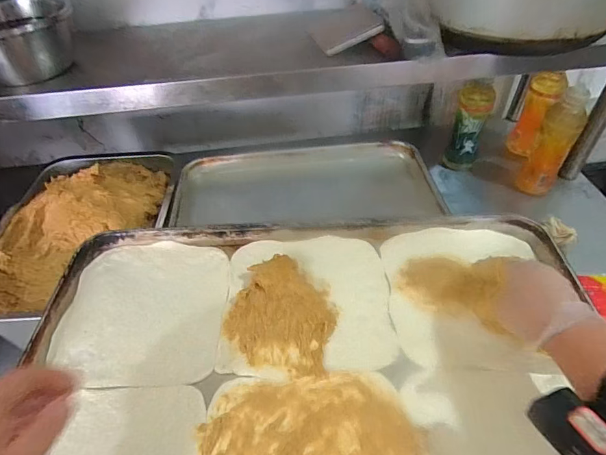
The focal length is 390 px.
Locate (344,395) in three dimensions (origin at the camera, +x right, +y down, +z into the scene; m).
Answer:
(0.041, 0.164, 0.386)

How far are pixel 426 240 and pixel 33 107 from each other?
0.636 m

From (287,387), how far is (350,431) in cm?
7.3

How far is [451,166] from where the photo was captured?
923mm

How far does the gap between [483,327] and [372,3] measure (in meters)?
0.549

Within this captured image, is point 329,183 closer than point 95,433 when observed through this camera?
No

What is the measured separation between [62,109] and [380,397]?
623 millimetres

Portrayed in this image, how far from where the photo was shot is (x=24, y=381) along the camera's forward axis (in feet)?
0.884

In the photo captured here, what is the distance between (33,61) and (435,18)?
648 mm

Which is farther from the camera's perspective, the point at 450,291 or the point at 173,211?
the point at 173,211

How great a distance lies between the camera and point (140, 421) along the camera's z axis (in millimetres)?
382

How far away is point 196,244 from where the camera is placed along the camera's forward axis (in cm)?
53.7

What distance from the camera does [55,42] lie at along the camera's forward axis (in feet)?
2.163

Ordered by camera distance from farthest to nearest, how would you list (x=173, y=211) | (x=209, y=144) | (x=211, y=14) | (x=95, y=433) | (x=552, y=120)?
1. (x=209, y=144)
2. (x=211, y=14)
3. (x=552, y=120)
4. (x=173, y=211)
5. (x=95, y=433)

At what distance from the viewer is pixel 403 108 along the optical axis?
1027mm

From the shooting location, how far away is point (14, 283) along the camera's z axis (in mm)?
598

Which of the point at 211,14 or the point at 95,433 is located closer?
the point at 95,433

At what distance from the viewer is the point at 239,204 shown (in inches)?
25.39

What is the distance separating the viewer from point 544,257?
49.1 centimetres

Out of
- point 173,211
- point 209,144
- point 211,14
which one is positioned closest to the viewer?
point 173,211

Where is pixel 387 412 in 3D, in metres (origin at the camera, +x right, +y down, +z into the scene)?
(0.080, 0.175, 0.374)

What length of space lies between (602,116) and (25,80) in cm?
104.0

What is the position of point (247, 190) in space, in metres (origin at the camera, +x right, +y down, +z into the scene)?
(-0.093, -0.062, 0.660)
